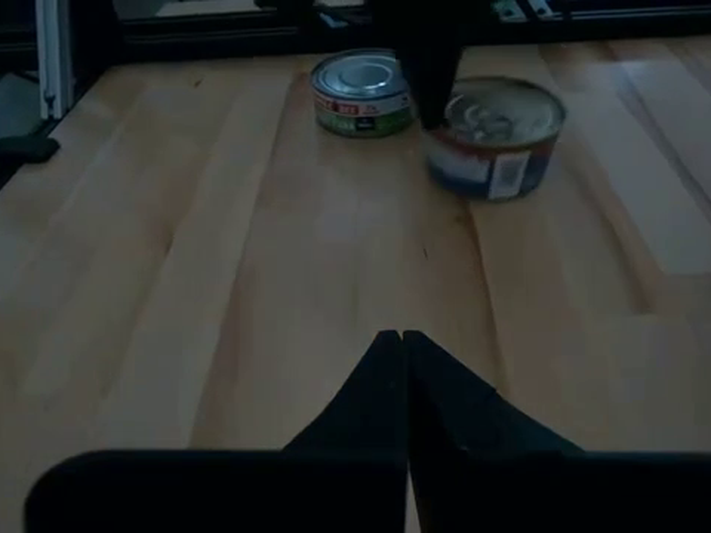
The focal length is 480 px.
So how far away from us is the green-labelled tin at x=363, y=92 in this picture (centimeters)? Just the number. Answer: 34.8
What's the straight distance from point x=77, y=419 over to point x=236, y=360 (centimeters)? Just the number. Answer: 7.4
does point x=107, y=172 sit closer to the lens than point x=548, y=52 does Answer: Yes.
How far does the camera sit from point x=691, y=259 (centimeters)? Just the number. Answer: 25.9
Less than 10cm from the camera: is that where point x=116, y=382 is? Answer: No.
Measure how far point x=116, y=382 and the green-labelled tin at x=363, y=92 are from each other. Answer in centimeters. Just the number. Answer: 25.0
i need the depth for point x=77, y=419
Answer in centimeters. Just the number. Answer: 21.2
